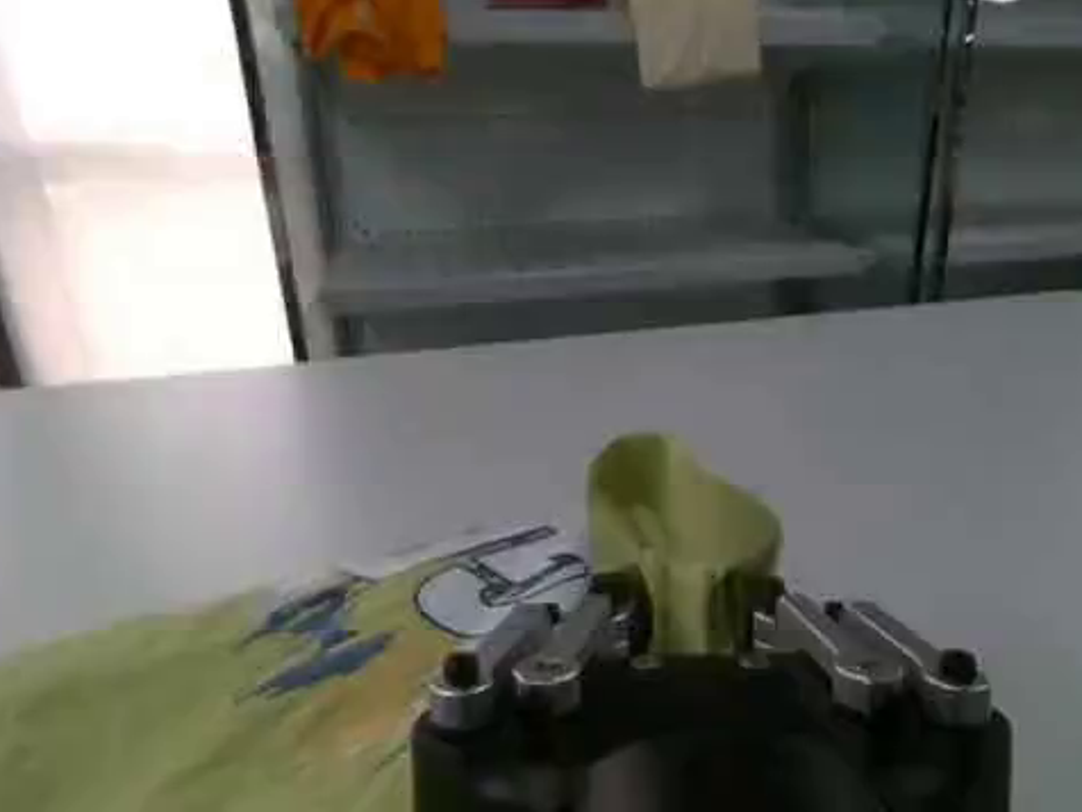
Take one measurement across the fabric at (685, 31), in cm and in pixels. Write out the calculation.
Physical size: about 18.8 cm
Opposite edges: (635, 31), (758, 31)
Size in pixels = 758 - 635 = 123 px
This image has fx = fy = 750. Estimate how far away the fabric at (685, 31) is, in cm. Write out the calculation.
Distance = focal length * physical size / size in pixels = 750 * 18.8 / 123 = 114.6 cm
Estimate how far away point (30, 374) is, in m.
1.545
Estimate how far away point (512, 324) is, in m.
1.509
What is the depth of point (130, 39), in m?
1.382
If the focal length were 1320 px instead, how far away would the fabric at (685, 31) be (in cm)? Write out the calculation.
Distance = focal length * physical size / size in pixels = 1320 * 18.8 / 123 = 201.8 cm
